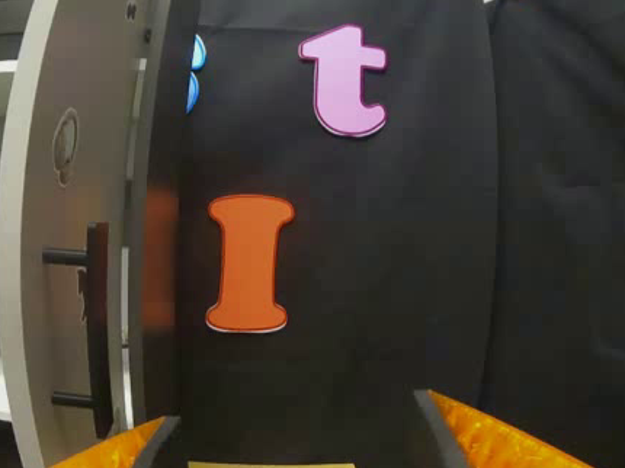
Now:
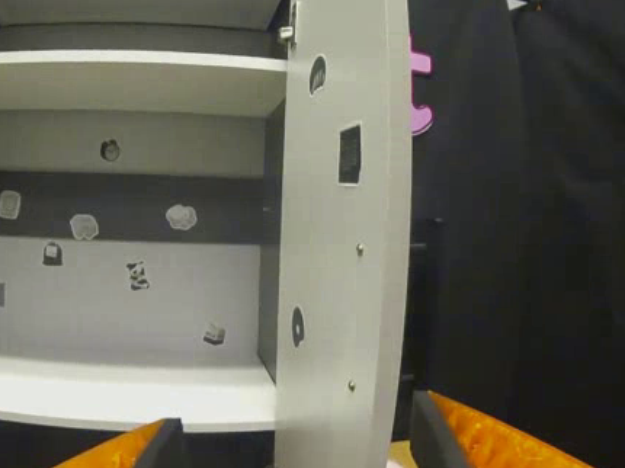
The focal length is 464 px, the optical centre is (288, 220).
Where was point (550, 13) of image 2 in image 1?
[531, 1]
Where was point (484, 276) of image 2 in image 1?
[445, 291]
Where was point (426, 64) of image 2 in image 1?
[379, 59]
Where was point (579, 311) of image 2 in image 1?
[554, 334]
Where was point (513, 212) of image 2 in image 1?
[483, 221]
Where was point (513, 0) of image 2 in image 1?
out of view
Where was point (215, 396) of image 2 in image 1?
hidden
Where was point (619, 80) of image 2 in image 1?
[604, 70]
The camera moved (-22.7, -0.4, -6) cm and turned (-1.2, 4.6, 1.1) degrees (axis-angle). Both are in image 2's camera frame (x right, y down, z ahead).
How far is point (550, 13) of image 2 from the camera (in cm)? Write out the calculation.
Same point in image 1: (531, 1)
Lens distortion: too large to triangulate
Depth ≈ 116.5 cm
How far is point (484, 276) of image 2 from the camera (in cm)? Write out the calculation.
Same point in image 1: (445, 291)
Lens distortion: too large to triangulate
Depth ≈ 115.0 cm
